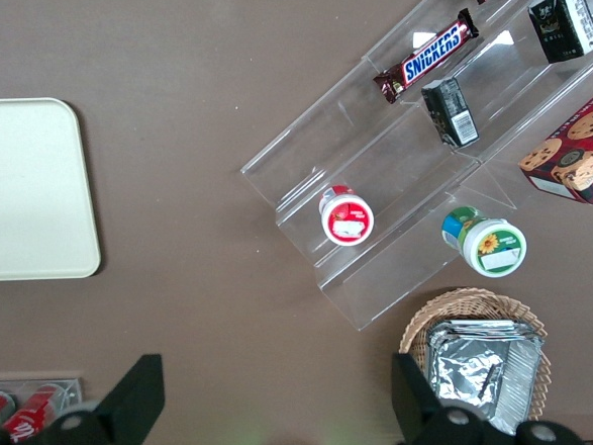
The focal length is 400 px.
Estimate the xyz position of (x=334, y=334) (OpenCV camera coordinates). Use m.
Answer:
(0.062, 0.181, 0.648)

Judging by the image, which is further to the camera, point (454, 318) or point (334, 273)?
point (454, 318)

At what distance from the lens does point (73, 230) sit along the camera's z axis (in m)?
0.594

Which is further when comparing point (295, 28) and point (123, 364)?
point (123, 364)

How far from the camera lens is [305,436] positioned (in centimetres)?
70.2

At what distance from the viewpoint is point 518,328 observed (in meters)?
0.588

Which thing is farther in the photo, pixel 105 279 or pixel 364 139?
pixel 105 279

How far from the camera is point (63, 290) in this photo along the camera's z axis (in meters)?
0.625

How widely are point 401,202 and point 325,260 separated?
147mm

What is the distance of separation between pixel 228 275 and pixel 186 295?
75mm

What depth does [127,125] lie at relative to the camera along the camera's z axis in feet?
1.821

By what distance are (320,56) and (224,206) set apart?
9.76 inches

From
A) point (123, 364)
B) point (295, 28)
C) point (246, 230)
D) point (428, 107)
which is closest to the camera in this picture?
point (428, 107)

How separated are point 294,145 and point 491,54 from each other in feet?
0.943

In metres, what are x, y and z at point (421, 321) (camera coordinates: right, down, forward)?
(0.192, 0.151, 0.614)

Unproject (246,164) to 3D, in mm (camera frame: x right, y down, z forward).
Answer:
(-70, -83, 570)

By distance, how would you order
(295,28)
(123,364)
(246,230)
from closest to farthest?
(295,28), (246,230), (123,364)

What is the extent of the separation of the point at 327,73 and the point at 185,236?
1.016 ft

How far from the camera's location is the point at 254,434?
2.286ft

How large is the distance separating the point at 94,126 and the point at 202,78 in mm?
163

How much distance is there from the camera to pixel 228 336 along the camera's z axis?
646mm

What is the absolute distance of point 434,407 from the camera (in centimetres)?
10.6

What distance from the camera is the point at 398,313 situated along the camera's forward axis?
2.128ft
